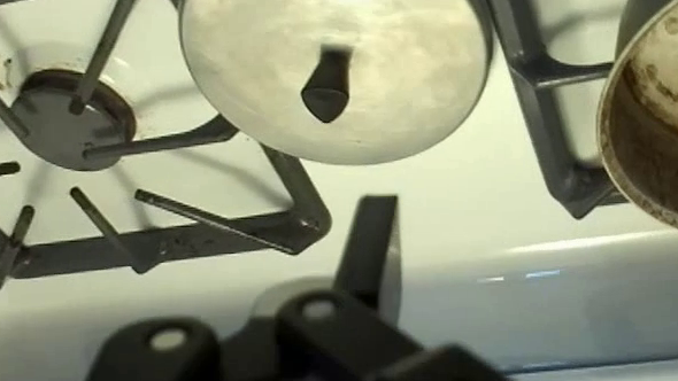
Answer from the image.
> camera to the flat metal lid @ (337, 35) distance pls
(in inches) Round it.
~16 inches.
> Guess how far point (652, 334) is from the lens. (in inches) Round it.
~19 inches.
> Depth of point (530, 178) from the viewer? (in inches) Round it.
~20 inches.
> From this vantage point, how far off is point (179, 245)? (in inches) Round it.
~23 inches.
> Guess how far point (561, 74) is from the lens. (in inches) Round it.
~17 inches.
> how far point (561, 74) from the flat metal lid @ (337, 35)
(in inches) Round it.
~5 inches.
